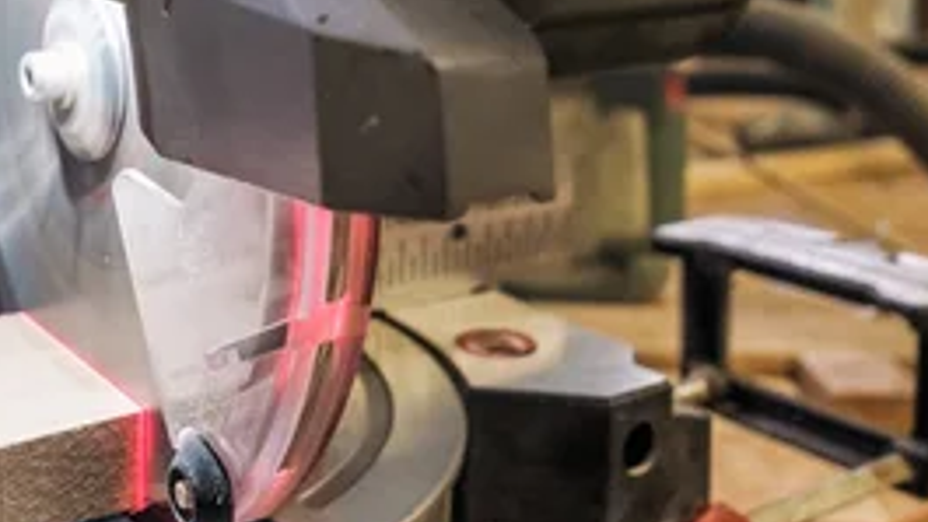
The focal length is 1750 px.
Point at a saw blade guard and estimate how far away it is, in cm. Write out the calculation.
Location: (246, 324)
Edges: (211, 176), (285, 502)
Span in pixels = sqrt((285 - 211)**2 + (502 - 176)**2) = 334 px
Physical span ~ 9.7 cm
Distance = focal length * physical span / span in pixels = 1750 * 9.7 / 334 = 50.8 cm
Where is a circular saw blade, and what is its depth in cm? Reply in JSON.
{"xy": [155, 243], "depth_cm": 53.8}
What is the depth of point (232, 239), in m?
0.507
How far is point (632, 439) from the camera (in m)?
0.642
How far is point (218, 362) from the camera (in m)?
0.520
